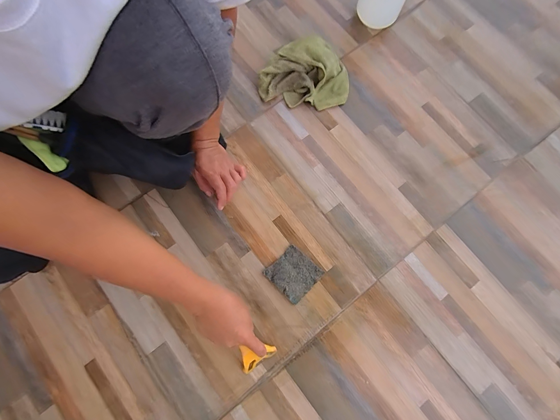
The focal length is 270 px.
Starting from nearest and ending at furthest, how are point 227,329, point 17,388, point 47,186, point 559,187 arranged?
point 47,186
point 227,329
point 17,388
point 559,187

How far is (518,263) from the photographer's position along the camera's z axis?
51.1 centimetres

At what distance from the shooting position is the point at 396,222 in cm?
52.3

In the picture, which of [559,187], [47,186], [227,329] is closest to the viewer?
[47,186]

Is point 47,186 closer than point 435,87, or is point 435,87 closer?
point 47,186

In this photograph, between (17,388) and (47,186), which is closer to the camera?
(47,186)

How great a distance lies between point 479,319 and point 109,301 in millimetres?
658

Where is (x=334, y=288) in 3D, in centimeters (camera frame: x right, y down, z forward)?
(10.0, 14.3, 49.7)

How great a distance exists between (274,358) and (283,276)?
13.8 centimetres

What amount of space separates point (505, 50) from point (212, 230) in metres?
0.745

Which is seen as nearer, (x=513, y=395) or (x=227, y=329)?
(x=227, y=329)

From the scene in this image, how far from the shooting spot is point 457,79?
595 mm

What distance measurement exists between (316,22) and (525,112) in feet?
1.597

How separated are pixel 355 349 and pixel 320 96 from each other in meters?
0.496

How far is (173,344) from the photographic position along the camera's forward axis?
466 mm

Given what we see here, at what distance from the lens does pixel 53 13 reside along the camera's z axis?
0.178 metres

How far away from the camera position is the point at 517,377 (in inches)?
18.40

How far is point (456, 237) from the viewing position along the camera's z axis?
518mm

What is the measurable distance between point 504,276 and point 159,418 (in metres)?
0.651

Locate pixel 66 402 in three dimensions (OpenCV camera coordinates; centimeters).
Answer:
(-34.9, 31.5, 44.7)

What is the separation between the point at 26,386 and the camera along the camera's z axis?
17.60 inches

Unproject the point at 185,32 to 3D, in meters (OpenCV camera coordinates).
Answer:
(-0.071, -0.134, 0.207)

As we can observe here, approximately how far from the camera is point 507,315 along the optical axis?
491mm
